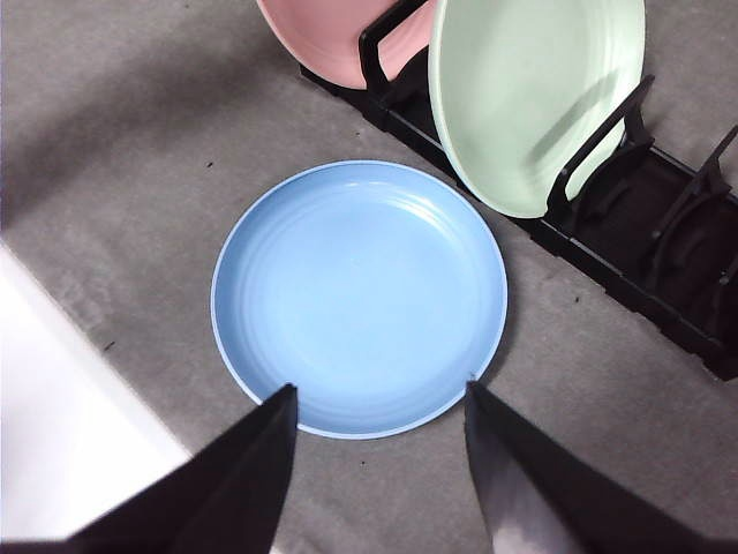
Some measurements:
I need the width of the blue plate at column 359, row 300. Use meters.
0.197 meters.
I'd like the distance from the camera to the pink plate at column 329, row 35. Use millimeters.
404 millimeters.
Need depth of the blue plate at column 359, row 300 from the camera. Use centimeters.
37.0 centimeters.
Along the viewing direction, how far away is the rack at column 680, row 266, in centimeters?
36.1 centimeters.
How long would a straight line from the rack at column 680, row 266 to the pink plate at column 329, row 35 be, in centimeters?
30.8 centimeters.
